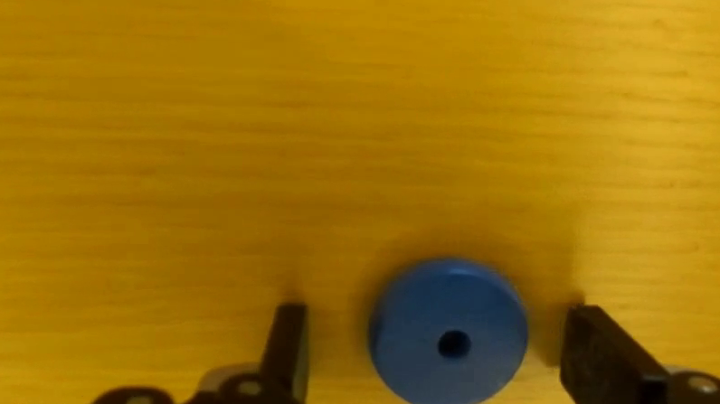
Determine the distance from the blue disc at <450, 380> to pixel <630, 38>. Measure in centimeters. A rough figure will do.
9cm
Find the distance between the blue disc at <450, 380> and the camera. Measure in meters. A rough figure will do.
0.16m
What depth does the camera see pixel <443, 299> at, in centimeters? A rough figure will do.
15cm
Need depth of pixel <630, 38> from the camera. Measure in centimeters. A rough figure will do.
15cm
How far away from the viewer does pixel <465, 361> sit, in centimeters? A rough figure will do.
16cm
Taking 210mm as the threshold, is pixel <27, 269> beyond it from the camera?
Nope
